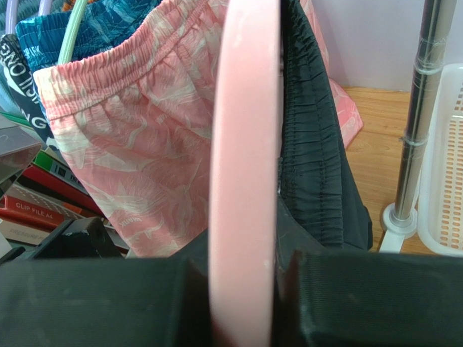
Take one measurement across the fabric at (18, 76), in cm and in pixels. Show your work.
Physical size ≈ 12.1 cm
Edge pixels: (1, 36), (47, 144)
Apparent size = √((47 - 1)² + (144 - 36)²) = 117 px
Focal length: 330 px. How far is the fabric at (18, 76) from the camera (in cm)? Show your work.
Depth = focal length × physical size / apparent size = 330 × 12.1 / 117 = 34.1 cm
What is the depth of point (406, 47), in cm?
59.8
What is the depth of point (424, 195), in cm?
46.4
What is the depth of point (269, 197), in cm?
6.6
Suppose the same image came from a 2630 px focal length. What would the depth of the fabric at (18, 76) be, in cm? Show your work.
Depth = focal length × physical size / apparent size = 2630 × 12.1 / 117 = 272.0 cm
